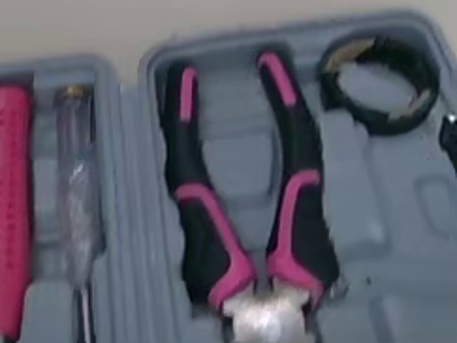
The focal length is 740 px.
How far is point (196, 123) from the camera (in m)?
0.292
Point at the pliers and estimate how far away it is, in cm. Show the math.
Location: (266, 332)
Edges: (185, 283), (337, 261)
Span in pixels = sqrt((337 - 185)^2 + (283 - 261)^2) = 154 px
Real span ≈ 5.1 cm
Depth = focal length * real span / span in pixels = 740 * 5.1 / 154 = 24.5 cm
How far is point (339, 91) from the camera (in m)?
0.293
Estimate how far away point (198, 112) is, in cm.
29.9
